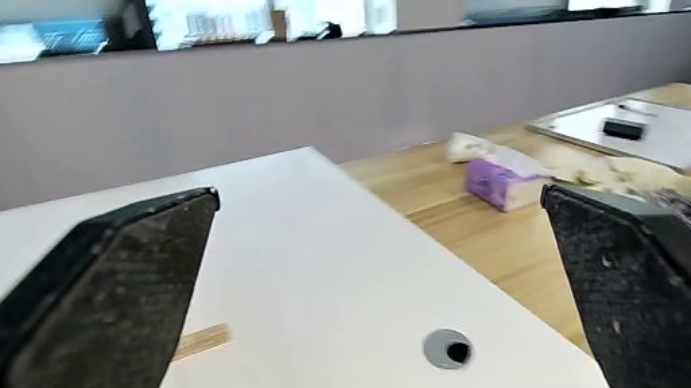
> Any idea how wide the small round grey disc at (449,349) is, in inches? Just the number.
2.1
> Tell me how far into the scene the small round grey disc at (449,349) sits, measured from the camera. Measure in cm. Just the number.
46.5
